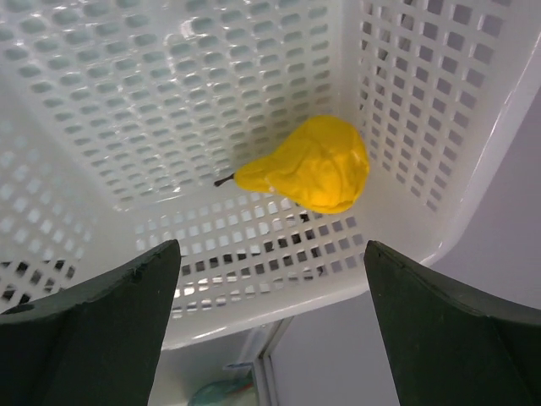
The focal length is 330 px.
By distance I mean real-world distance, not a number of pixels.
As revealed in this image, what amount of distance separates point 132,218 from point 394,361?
21.5 cm

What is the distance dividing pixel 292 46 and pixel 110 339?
0.571ft

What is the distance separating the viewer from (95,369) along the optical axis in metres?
0.079

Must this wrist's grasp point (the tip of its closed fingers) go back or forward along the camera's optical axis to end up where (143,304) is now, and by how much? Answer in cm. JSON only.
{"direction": "back", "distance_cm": 4.3}

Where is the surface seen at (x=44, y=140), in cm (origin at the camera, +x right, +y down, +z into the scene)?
(-13.7, -3.6, 19.7)

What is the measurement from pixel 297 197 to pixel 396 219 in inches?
2.64

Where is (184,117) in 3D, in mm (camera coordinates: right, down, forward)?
(-56, -53, 211)

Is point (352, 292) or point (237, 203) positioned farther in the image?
point (237, 203)

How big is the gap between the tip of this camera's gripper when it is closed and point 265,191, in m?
0.075

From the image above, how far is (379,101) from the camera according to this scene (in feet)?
0.648

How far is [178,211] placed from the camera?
26.0 cm

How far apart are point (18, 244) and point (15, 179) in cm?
3.6

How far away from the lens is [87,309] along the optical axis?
0.075 meters

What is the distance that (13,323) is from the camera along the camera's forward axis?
2.15 inches

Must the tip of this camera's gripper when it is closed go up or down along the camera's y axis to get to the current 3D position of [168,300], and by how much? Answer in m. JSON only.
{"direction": "down", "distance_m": 0.022}

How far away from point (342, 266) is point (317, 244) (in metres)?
0.024

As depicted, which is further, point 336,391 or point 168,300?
point 336,391

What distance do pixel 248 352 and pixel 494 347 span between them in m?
0.570

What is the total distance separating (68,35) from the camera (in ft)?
0.543

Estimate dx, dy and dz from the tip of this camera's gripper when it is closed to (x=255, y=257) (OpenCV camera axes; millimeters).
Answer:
(-12, 24, 91)

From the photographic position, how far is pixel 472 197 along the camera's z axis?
0.172m

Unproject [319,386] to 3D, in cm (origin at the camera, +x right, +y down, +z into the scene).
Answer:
(6.1, 24.5, 43.2)

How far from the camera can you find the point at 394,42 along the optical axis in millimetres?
166

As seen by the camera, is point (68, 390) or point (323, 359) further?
point (323, 359)

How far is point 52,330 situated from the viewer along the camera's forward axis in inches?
2.50

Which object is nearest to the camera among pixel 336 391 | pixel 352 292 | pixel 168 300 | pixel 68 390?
pixel 68 390

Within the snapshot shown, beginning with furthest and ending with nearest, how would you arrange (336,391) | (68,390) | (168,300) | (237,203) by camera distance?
(336,391) → (237,203) → (168,300) → (68,390)
